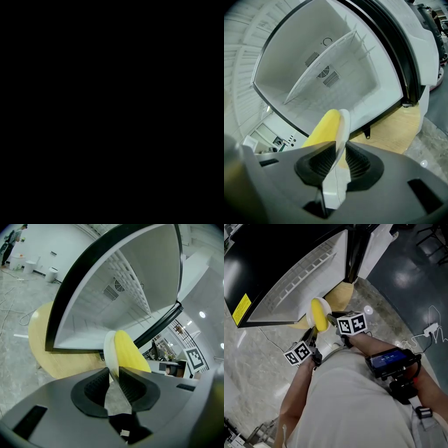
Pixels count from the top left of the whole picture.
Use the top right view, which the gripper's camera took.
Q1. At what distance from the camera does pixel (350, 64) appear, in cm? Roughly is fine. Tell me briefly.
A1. The camera is separated from pixel (350, 64) by 29 cm.

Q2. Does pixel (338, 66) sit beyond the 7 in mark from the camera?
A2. Yes

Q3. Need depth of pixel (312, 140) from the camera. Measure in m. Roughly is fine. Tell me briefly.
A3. Pixel (312, 140) is at a depth of 0.12 m.

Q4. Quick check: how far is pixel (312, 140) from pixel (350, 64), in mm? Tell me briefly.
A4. In the real scene, pixel (312, 140) and pixel (350, 64) are separated by 368 mm, point to point.

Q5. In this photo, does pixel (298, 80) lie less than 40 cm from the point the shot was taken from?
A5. Yes

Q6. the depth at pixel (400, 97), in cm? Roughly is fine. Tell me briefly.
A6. The camera sees pixel (400, 97) at a depth of 16 cm.

